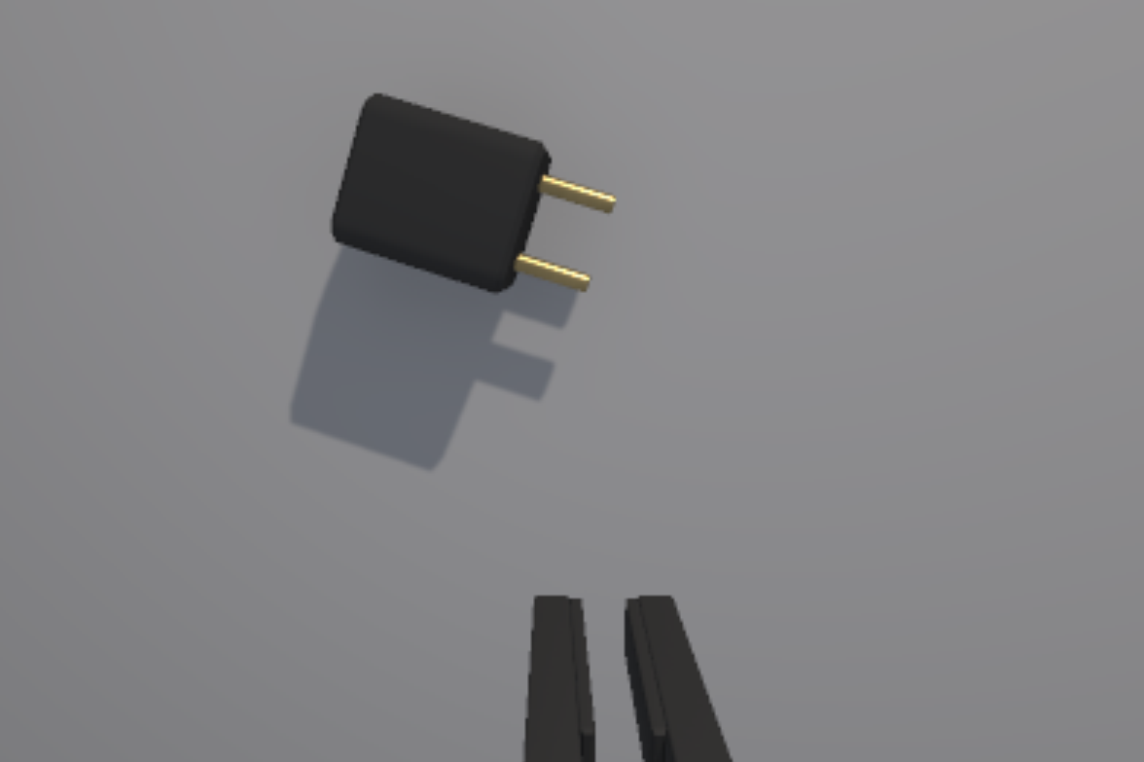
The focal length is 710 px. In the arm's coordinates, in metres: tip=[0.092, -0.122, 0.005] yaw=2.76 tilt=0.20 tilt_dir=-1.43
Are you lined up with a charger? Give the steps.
Charger: at (450, 197)
Going straight down, the gripper lands at: (604, 464)
Gap right in the image ≈ -0.033 m
Gap up in the image ≈ 0.066 m
Image right, in the arm's axes = (cos(yaw), sin(yaw)) = (cos(2.76), sin(2.76)) = (-0.928, 0.372)
Image up, in the arm's axes = (-sin(yaw), cos(yaw)) = (-0.372, -0.928)
Move = gap right * image right + gap up * image up = -0.033 * (-0.928, 0.372) + 0.066 * (-0.372, -0.928) = (0.006, -0.074) m
Target = tip + move = (0.092, -0.122) + (0.006, -0.074) = (0.098, -0.196) m
Distance to move = sqrt(0.006^2 + (-0.074)^2) = 0.074 m
Lined up (within 0.02 m)? 0.074 >= 0.02, so no
